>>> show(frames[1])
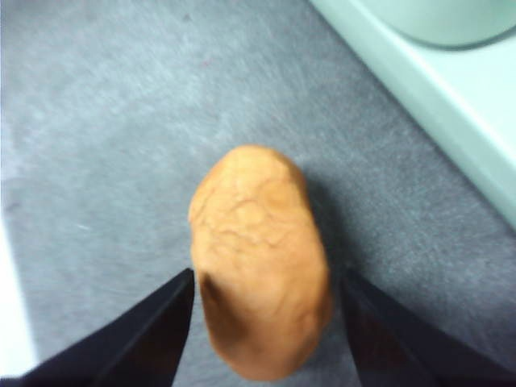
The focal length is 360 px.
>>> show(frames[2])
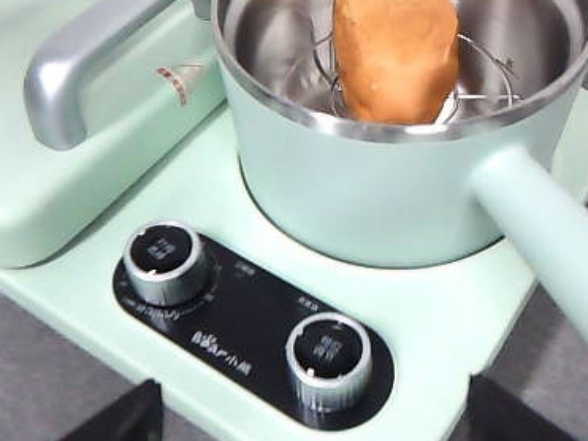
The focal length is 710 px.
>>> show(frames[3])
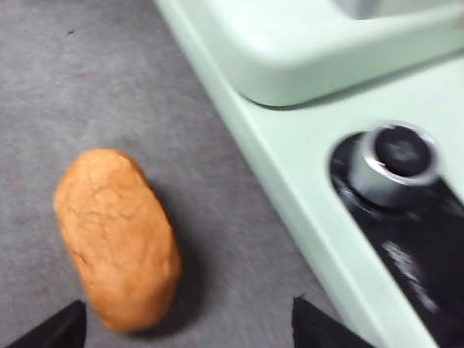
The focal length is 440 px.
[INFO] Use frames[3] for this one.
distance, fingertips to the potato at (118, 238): 8.3 centimeters
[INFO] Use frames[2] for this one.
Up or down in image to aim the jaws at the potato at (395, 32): up
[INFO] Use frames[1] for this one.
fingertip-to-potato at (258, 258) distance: 1.9 centimeters
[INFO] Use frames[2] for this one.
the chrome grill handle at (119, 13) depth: 32.0 centimeters
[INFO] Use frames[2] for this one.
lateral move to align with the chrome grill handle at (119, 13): left by 8.6 centimeters
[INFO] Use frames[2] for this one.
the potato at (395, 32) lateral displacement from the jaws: right by 3.4 centimeters
